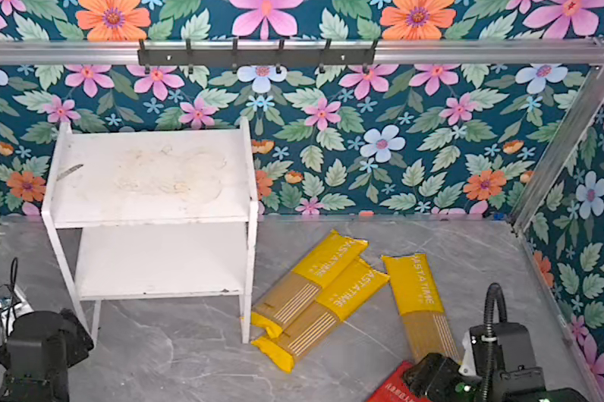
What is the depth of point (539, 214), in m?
1.208
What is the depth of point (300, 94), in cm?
103.1
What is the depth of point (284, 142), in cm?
112.1
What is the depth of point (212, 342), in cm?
103.4
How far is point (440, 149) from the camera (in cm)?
113.5
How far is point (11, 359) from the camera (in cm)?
62.2
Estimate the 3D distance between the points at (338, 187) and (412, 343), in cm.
37.9
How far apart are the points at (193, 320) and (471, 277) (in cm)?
57.5
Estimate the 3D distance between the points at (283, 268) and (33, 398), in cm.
62.8
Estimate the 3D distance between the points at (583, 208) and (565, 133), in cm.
14.7
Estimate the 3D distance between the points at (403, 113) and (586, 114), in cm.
32.6
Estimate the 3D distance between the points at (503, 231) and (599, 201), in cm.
22.5
